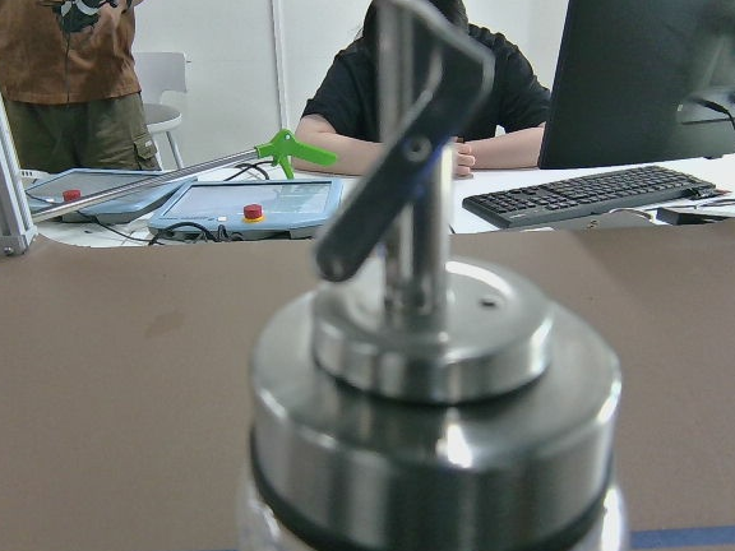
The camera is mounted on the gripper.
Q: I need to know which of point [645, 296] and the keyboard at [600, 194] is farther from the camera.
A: the keyboard at [600, 194]
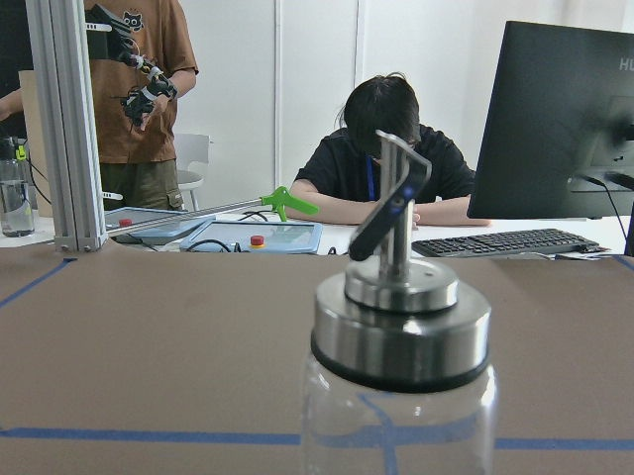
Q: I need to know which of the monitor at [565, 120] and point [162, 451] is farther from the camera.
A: the monitor at [565, 120]
